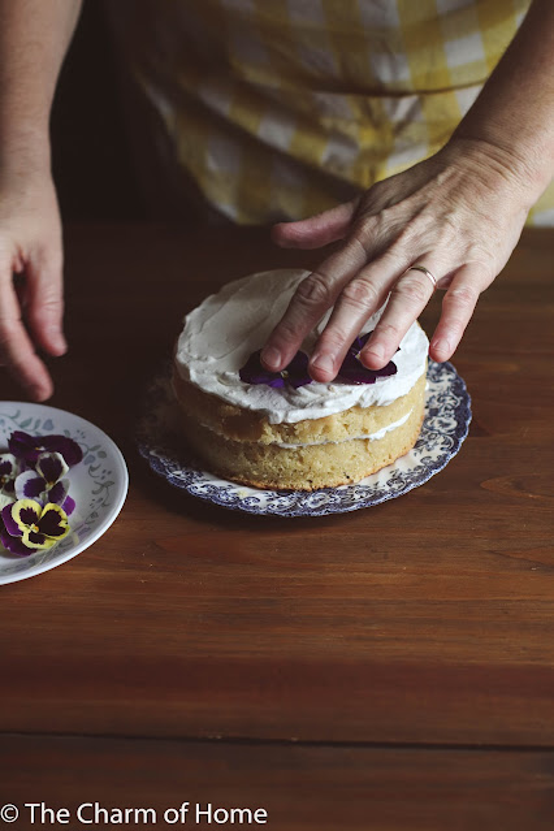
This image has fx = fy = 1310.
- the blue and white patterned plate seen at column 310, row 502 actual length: 8.5 inches.
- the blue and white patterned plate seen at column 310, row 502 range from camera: 34.3 inches.
